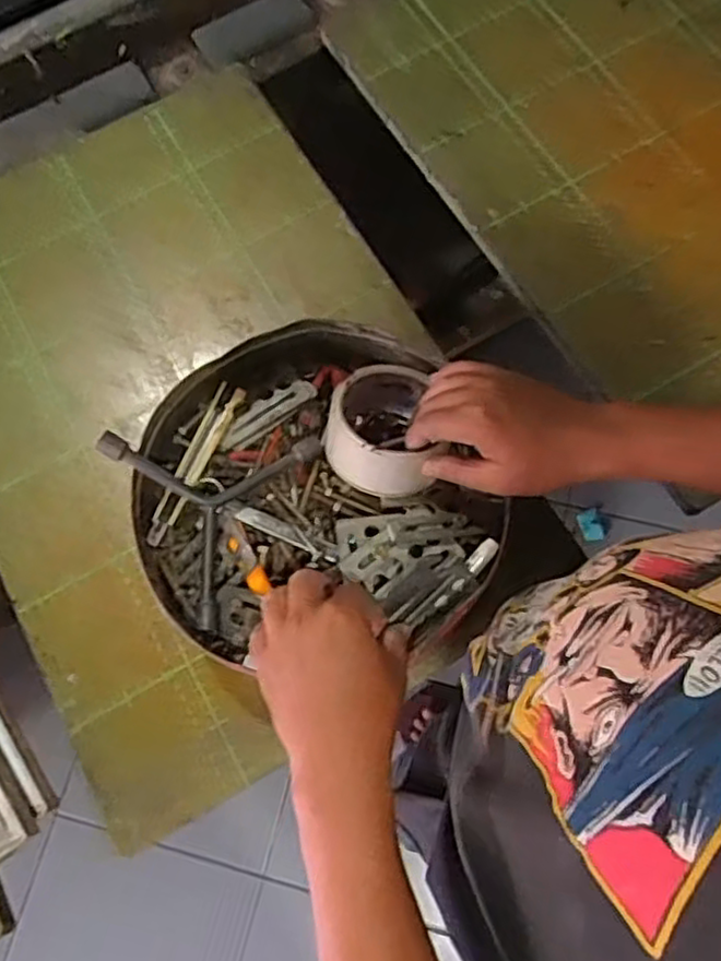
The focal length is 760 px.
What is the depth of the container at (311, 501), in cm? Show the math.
Edges: (131, 503), (509, 503)
Actual size: about 28.9 cm
Size in pixels = 509 - 131 = 378 px
Depth = focal length * actual size / size in pixels = 760 * 28.9 / 378 = 58.1 cm
